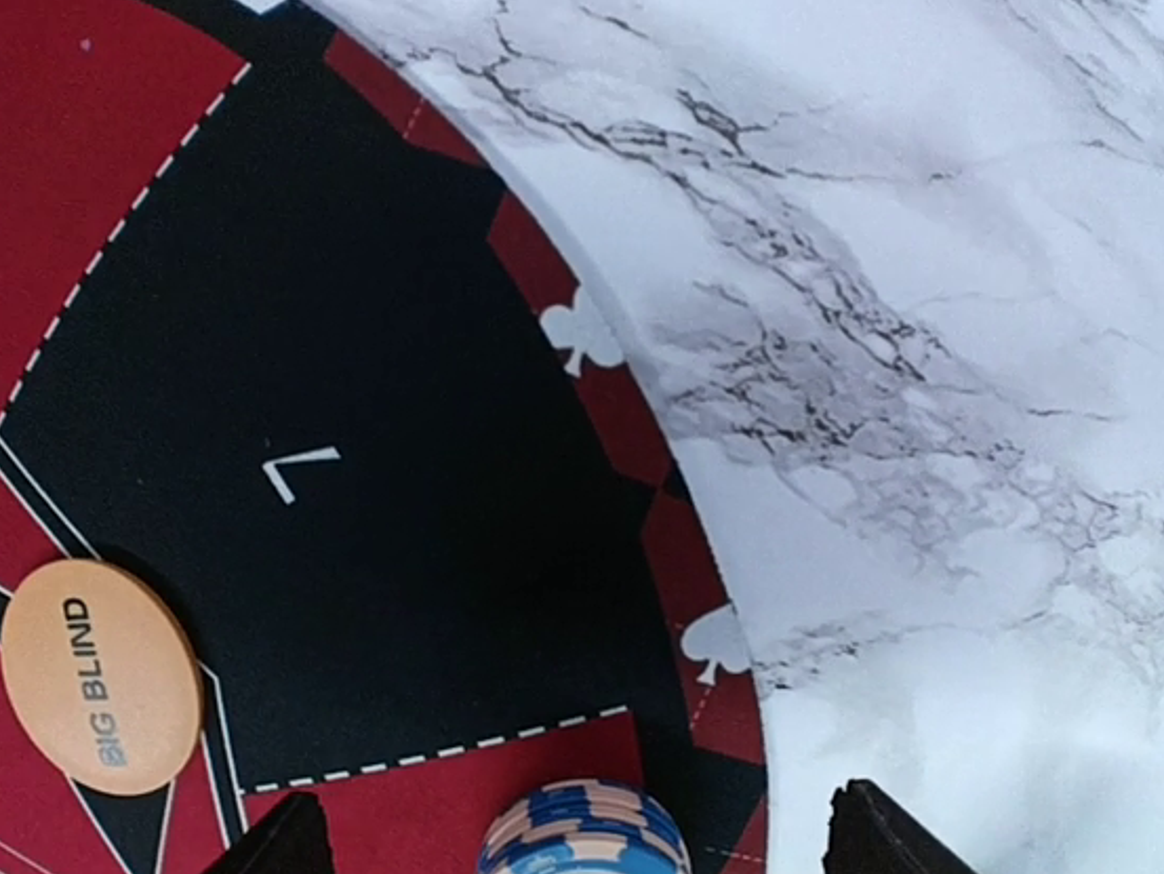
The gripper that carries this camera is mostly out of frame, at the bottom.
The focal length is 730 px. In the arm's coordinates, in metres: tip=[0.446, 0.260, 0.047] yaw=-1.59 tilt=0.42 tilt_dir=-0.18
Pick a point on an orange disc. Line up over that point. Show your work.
Orange disc: at (97, 660)
Spot straight below the gripper: (566, 742)
Gap right in the picture ≈ -0.090 m
Gap up in the picture ≈ 0.014 m
Picture right, in the arm's axes = (cos(yaw), sin(yaw)) = (cos(-1.59), sin(-1.59)) = (-0.019, -1.000)
Picture up, in the arm's axes = (-sin(yaw), cos(yaw)) = (1.000, -0.019)
Move = gap right · picture right + gap up · picture up = -0.090 · (-0.019, -1.000) + 0.014 · (1.000, -0.019) = (0.016, 0.090) m
New position = tip + move = (0.446, 0.260) + (0.016, 0.090) = (0.462, 0.350) m
Distance to move = √(0.016² + 0.090²) = 0.091 m
Lined up already (within 0.02 m)? 0.091 ≥ 0.02, so no
